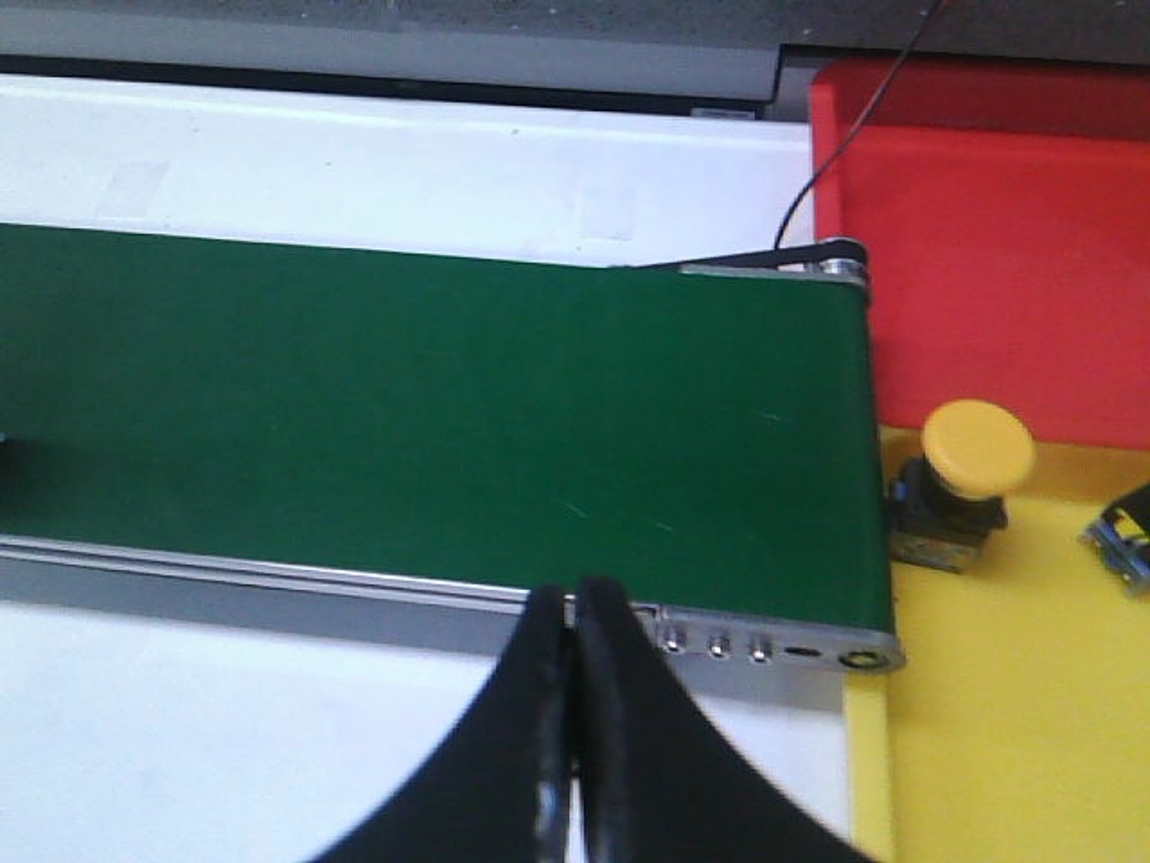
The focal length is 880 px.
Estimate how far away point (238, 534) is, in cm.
31.3
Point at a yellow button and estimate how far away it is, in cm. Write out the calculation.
Location: (976, 444)
Edge pixels: (945, 404), (1012, 488)
Size in pixels = sqrt((1012 - 945)^2 + (488 - 404)^2) = 107 px
Actual size: about 3.7 cm
Depth = focal length * actual size / size in pixels = 880 * 3.7 / 107 = 30.4 cm
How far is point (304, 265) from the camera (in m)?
0.383
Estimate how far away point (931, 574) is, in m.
0.367
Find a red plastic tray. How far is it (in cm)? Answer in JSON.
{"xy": [992, 187], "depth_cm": 49.5}
